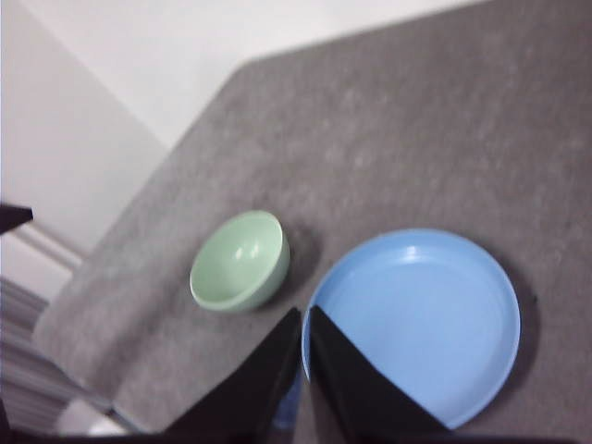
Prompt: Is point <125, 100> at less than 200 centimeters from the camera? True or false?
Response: true

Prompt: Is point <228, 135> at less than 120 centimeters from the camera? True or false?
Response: true

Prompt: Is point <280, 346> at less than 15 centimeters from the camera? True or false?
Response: true

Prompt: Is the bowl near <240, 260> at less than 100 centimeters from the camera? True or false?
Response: true

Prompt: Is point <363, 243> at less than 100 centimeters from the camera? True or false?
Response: true

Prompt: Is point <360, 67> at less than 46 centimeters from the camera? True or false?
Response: false

